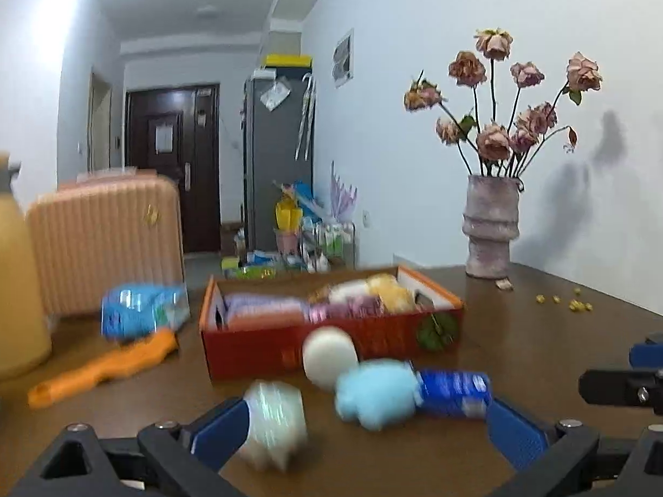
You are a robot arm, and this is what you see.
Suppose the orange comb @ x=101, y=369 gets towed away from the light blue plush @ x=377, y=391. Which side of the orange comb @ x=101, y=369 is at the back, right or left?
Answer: right
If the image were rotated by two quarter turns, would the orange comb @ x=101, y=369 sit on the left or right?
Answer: right
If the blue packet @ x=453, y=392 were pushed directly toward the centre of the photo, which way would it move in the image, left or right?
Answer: left
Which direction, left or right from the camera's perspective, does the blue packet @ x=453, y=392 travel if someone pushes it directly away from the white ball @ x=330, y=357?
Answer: right
